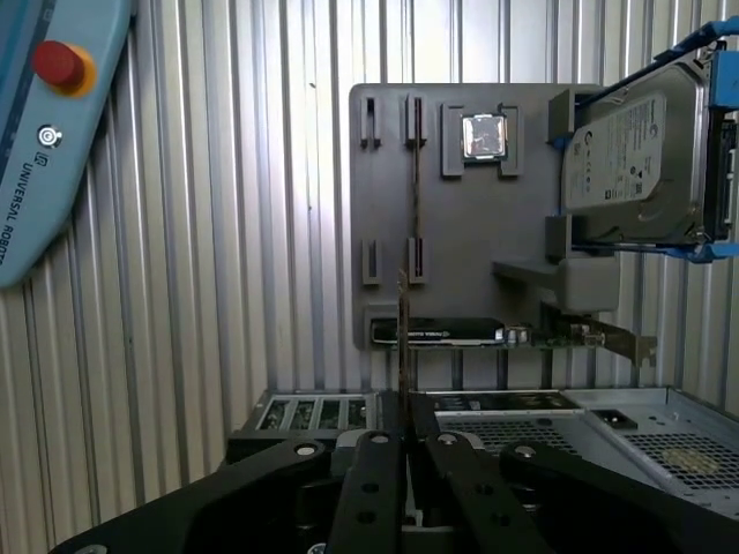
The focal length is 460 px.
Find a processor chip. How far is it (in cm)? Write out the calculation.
Location: (484, 137)
Endpoints: (484, 114), (484, 159)
Apparent size = 159 - 114 = 45 px
Actual size ≈ 3.4 cm
Depth = focal length * actual size / apparent size = 460 * 3.4 / 45 = 34.8 cm
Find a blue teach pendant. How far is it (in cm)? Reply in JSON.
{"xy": [46, 128], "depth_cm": 32.8}
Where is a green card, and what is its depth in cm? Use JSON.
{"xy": [462, 332], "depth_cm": 30.8}
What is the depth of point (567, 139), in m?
0.35
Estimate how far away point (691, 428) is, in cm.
34.2
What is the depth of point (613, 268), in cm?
24.0
